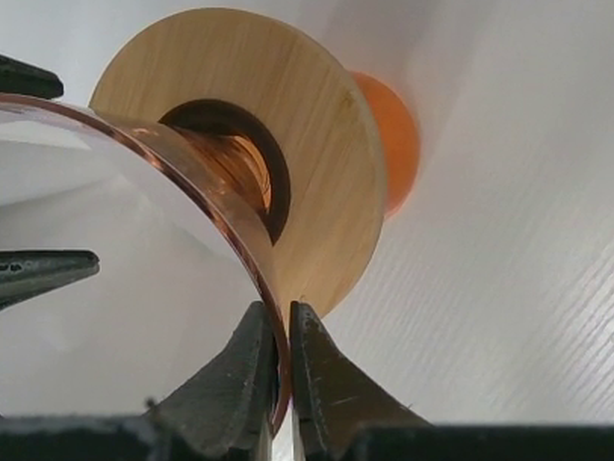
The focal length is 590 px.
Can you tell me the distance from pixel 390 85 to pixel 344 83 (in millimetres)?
136

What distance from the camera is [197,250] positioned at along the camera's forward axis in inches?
8.01

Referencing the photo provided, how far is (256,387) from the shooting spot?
3.49 inches

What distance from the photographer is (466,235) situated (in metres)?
0.321

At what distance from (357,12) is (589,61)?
120mm

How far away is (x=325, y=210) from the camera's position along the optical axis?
0.205 metres

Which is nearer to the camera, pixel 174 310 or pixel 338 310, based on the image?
pixel 174 310

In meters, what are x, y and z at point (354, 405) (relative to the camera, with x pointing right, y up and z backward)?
(0.006, -0.024, -0.080)

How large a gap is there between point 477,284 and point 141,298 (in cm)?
19.4

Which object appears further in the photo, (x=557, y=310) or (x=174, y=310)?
(x=557, y=310)

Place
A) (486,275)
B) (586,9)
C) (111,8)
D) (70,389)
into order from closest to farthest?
(70,389), (586,9), (486,275), (111,8)

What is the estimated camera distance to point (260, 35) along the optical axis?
0.200 metres

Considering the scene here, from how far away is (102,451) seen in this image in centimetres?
3.1

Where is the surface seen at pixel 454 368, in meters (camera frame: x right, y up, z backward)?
(0.083, -0.078, -0.335)

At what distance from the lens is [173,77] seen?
0.213 m

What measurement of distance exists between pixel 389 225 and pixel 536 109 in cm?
9.7

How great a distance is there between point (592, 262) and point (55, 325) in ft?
0.832

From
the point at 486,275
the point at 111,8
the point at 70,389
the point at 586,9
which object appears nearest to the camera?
the point at 70,389

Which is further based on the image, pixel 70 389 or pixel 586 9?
pixel 586 9

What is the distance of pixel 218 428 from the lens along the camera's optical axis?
7.0 cm

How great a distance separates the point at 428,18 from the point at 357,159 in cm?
14.9

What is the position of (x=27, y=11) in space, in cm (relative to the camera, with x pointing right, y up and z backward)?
(-19.8, 15.5, -40.6)

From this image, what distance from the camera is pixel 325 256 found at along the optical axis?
208 mm
